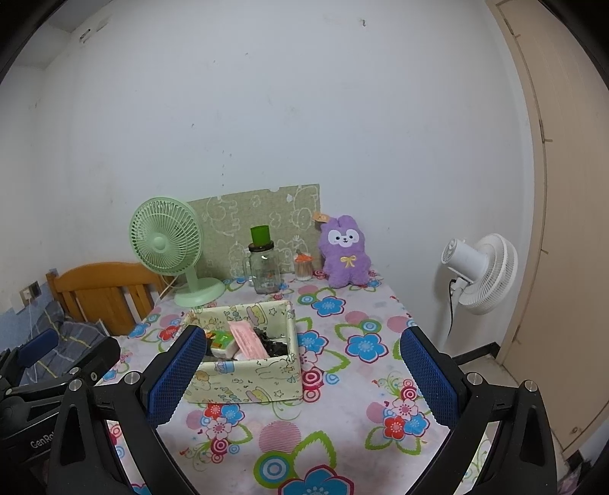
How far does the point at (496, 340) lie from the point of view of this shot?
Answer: 101.8 cm.
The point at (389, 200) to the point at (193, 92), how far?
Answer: 76.5 cm.
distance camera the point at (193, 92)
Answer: 56.7 cm.
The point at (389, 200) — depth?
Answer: 72.8 cm.
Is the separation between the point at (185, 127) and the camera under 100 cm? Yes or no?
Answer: Yes.
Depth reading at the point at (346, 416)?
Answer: 27.6 cm.
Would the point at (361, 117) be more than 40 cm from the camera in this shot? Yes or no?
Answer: Yes.
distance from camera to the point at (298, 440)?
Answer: 24.7 cm.
